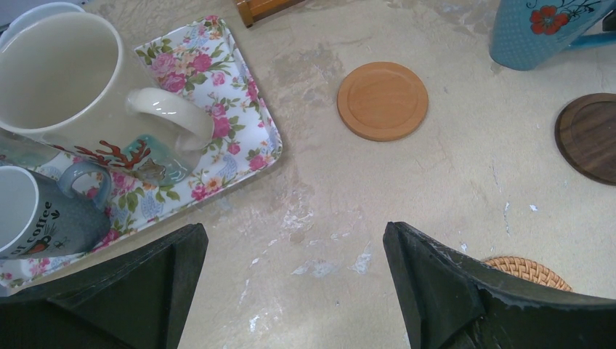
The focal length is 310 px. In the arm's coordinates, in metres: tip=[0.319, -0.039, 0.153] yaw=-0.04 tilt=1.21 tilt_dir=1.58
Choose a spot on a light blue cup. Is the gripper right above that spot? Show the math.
Light blue cup: pixel (540, 25)
Where the gripper would land: (324, 262)
Error right in the image ≈ 0.184 m
Error up in the image ≈ 0.175 m
Image right, in the arm's axes = (cos(yaw), sin(yaw)) = (cos(-0.04), sin(-0.04)) = (0.999, -0.040)
Image up, in the arm's axes = (-sin(yaw), cos(yaw)) = (0.040, 0.999)
Move = error right × image right + error up × image up = 0.184 × (0.999, -0.040) + 0.175 × (0.040, 0.999) = (0.191, 0.167) m
New position = tip + move = (0.319, -0.039) + (0.191, 0.167) = (0.510, 0.128) m
Length of the move = √(0.191² + 0.167²) = 0.254 m
Lined up (within 0.02 m)? 0.254 ≥ 0.02, so no
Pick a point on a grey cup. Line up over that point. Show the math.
Grey cup: pixel (54, 222)
Where the gripper would land: (324, 262)
Error right in the image ≈ -0.201 m
Error up in the image ≈ 0.024 m
Image right, in the arm's axes = (cos(yaw), sin(yaw)) = (cos(-0.04), sin(-0.04)) = (0.999, -0.040)
Image up, in the arm's axes = (-sin(yaw), cos(yaw)) = (0.040, 0.999)
Move = error right × image right + error up × image up = -0.201 × (0.999, -0.040) + 0.024 × (0.040, 0.999) = (-0.200, 0.032) m
New position = tip + move = (0.319, -0.039) + (-0.200, 0.032) = (0.119, -0.007) m
Length of the move = √((-0.200)² + 0.032²) = 0.203 m
Lined up already (within 0.02 m)? 0.203 ≥ 0.02, so no
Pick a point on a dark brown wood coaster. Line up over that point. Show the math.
Dark brown wood coaster: pixel (585, 130)
Where the gripper would land: (324, 262)
Error right in the image ≈ 0.240 m
Error up in the image ≈ 0.112 m
Image right, in the arm's axes = (cos(yaw), sin(yaw)) = (cos(-0.04), sin(-0.04)) = (0.999, -0.040)
Image up, in the arm's axes = (-sin(yaw), cos(yaw)) = (0.040, 0.999)
Move = error right × image right + error up × image up = 0.240 × (0.999, -0.040) + 0.112 × (0.040, 0.999) = (0.244, 0.102) m
New position = tip + move = (0.319, -0.039) + (0.244, 0.102) = (0.563, 0.063) m
Length of the move = √(0.244² + 0.102²) = 0.264 m
Lined up already (within 0.02 m)? 0.264 ≥ 0.02, so no
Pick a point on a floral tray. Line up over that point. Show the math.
Floral tray: pixel (193, 61)
Where the gripper would land: (324, 262)
Error right in the image ≈ -0.149 m
Error up in the image ≈ 0.227 m
Image right, in the arm's axes = (cos(yaw), sin(yaw)) = (cos(-0.04), sin(-0.04)) = (0.999, -0.040)
Image up, in the arm's axes = (-sin(yaw), cos(yaw)) = (0.040, 0.999)
Move = error right × image right + error up × image up = -0.149 × (0.999, -0.040) + 0.227 × (0.040, 0.999) = (-0.140, 0.233) m
New position = tip + move = (0.319, -0.039) + (-0.140, 0.233) = (0.179, 0.194) m
Length of the move = √((-0.140)² + 0.233²) = 0.272 m
Lined up already (within 0.02 m)? 0.272 ≥ 0.02, so no
